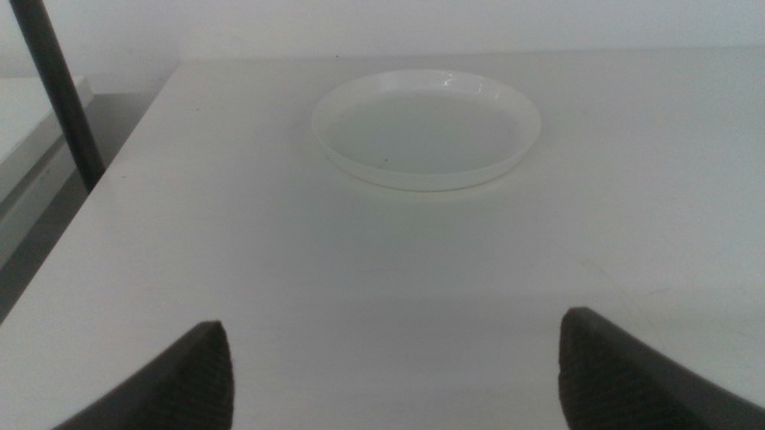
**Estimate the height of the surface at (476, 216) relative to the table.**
0 mm

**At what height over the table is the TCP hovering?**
122 mm

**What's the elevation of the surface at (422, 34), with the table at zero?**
24 mm

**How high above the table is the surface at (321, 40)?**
21 mm

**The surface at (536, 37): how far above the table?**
17 mm

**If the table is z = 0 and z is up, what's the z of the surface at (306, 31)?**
31 mm

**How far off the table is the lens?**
219 mm

